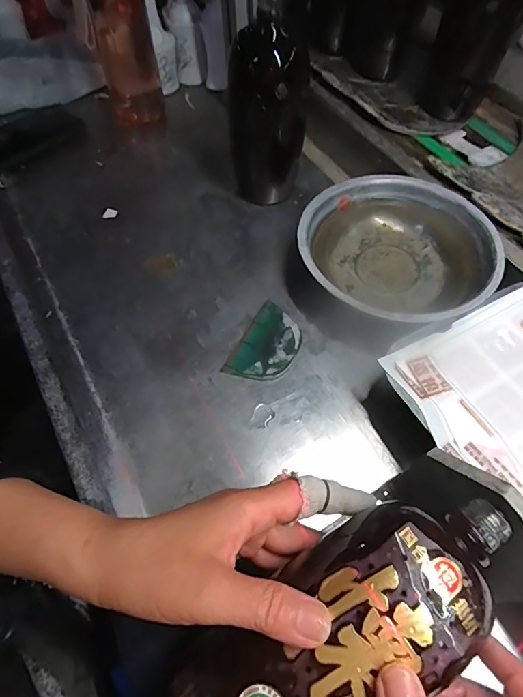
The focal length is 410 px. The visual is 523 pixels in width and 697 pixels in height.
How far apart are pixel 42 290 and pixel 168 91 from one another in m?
0.45

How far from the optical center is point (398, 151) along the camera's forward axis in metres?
0.54

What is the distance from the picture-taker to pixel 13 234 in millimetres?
505

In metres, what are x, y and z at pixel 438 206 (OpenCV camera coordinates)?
(0.202, -0.163, 0.473)

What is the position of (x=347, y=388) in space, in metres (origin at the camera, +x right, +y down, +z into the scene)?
(0.084, 0.039, 0.407)

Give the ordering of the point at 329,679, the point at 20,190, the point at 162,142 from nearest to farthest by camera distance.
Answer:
the point at 329,679 → the point at 20,190 → the point at 162,142

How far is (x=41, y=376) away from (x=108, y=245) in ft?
0.57

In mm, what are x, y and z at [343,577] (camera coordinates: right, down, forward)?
(41, 114, 205)

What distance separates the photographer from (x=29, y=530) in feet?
0.73

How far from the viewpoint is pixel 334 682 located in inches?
7.26

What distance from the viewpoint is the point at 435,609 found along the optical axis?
190 millimetres

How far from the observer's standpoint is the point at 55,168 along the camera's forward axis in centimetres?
60.4

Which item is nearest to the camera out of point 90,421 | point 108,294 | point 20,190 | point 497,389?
point 497,389

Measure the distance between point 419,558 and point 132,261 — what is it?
16.04 inches

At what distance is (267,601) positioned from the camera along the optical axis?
19.1cm

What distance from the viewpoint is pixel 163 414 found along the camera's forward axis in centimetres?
39.2

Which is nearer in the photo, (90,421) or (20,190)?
(90,421)

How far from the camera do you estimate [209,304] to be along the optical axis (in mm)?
458

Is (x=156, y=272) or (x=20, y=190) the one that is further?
(x=20, y=190)

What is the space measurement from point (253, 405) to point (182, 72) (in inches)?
25.23

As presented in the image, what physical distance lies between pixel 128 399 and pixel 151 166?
1.247ft

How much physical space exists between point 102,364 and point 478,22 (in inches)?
23.39
